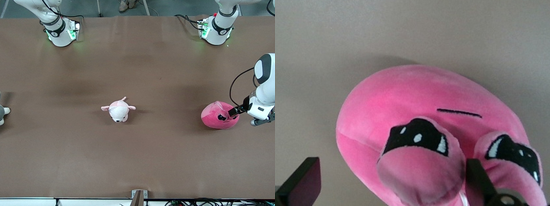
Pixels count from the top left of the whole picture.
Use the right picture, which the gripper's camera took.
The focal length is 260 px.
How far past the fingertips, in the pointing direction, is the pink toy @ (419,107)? 3.4 centimeters
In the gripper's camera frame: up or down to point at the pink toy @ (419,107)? up
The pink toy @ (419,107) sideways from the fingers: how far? right: 1.9 centimeters
